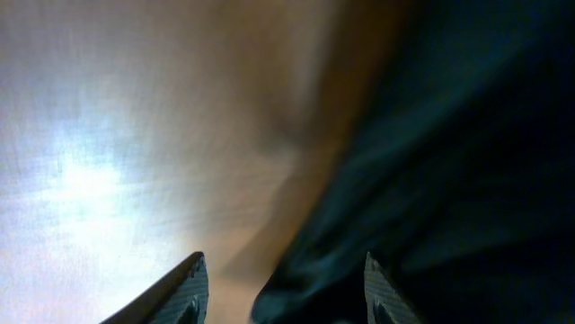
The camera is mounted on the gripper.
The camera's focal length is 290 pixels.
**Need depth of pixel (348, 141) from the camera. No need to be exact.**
Roughly 106 mm from the viewpoint.

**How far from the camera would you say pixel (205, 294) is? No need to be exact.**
Roughly 93 mm.

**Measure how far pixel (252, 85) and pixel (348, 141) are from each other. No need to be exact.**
Roughly 40 mm in a straight line.

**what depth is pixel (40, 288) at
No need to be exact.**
I'd estimate 153 mm.

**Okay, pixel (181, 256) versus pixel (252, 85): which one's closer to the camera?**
It's pixel (252, 85).

